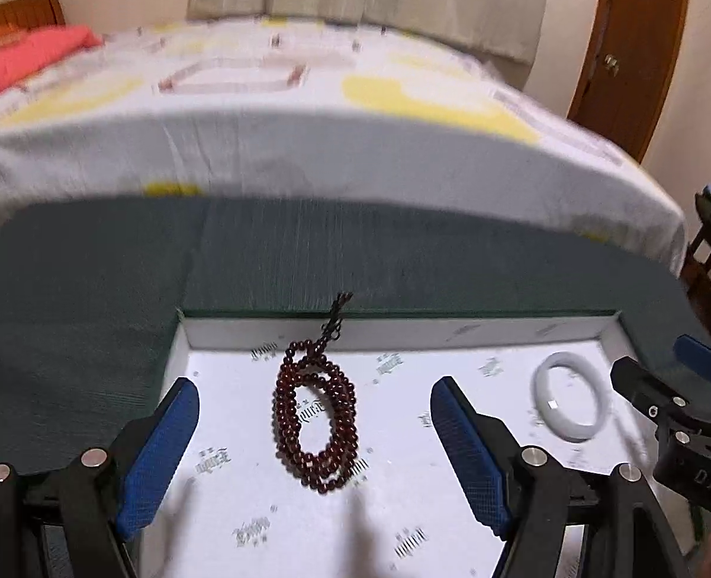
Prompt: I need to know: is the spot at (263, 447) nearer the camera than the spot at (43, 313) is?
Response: yes

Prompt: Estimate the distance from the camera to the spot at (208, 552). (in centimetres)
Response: 12.8

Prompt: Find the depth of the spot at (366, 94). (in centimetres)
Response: 41.7

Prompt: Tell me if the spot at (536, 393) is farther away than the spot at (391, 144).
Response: no

